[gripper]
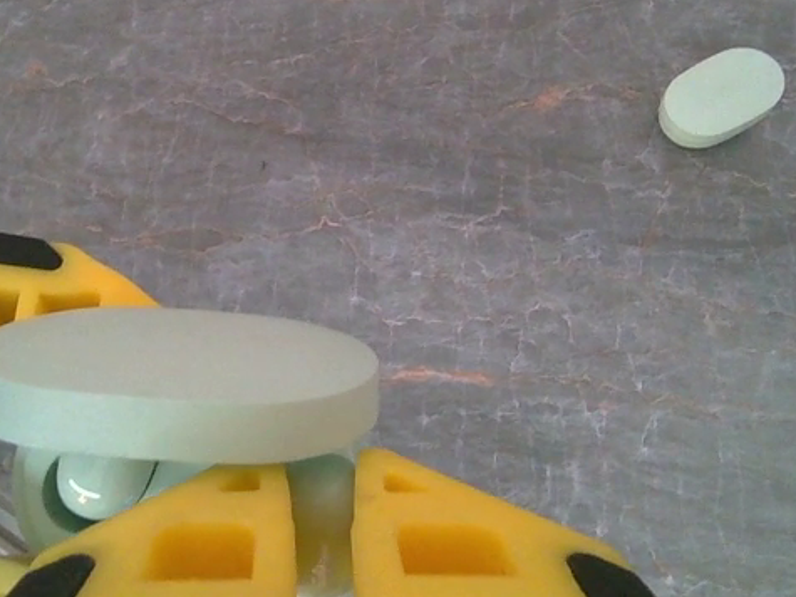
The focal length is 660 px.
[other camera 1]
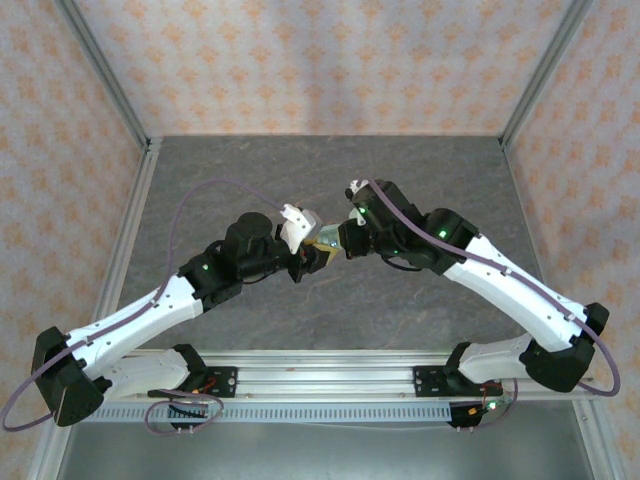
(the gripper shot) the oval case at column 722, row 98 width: 4.3 centimetres
